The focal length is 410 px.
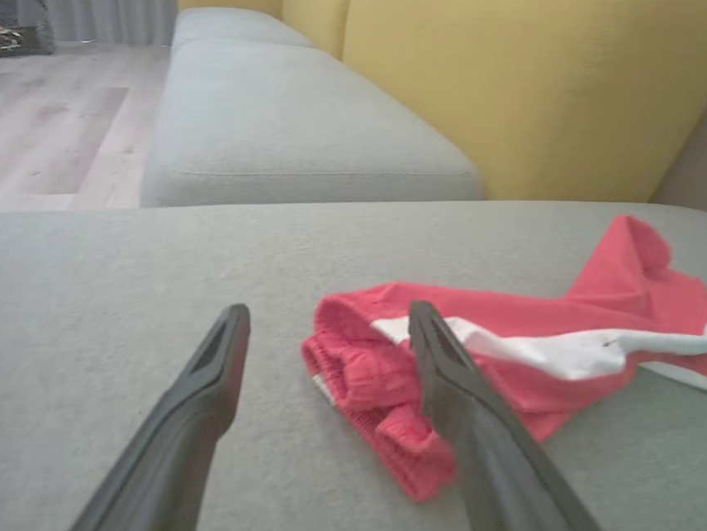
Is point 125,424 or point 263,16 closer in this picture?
point 125,424

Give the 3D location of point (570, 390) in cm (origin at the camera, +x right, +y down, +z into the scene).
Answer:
(11.0, 6.4, 20.8)

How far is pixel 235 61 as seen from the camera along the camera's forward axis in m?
1.038

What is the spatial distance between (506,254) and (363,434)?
0.245 meters

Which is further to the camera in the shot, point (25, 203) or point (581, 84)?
point (25, 203)

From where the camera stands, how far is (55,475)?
17.1 centimetres

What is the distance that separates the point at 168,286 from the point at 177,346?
64 millimetres

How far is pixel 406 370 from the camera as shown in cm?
18.5

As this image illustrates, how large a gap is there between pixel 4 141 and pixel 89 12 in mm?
2232

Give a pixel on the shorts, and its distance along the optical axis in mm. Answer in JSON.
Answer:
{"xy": [524, 353], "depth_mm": 201}

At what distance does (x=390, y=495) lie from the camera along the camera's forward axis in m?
0.190

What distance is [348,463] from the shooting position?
19.9 centimetres

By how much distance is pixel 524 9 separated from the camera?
68.3 centimetres

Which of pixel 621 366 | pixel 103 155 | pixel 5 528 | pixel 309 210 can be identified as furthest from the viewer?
pixel 103 155

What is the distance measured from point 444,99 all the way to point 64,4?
3365 mm

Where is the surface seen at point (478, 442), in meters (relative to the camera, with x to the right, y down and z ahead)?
(0.021, 0.030, 0.068)

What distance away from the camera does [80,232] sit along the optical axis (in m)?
0.337

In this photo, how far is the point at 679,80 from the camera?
2.081 ft
